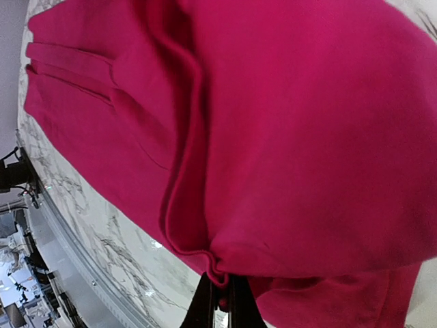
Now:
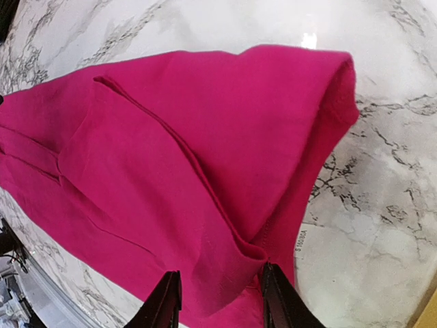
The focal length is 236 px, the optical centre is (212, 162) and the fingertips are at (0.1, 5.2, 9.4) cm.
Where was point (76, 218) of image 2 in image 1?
[120, 147]
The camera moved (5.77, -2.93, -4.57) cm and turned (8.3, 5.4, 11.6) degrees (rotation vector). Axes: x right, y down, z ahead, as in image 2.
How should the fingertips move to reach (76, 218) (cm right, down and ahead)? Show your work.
Same point in image 1: (120, 147)
Lens distortion: too large to triangulate
Depth ≈ 23.3 cm
Right of the camera ≈ -15.5 cm
Down from the camera ≈ 6.4 cm
From the fingertips = (right, down, depth) − fingertips = (-15.5, 6.4, 23.3) − (0.1, 5.2, 9.4) = (-15.6, 1.2, 13.9) cm
Would closing now pinch that exact spot? no
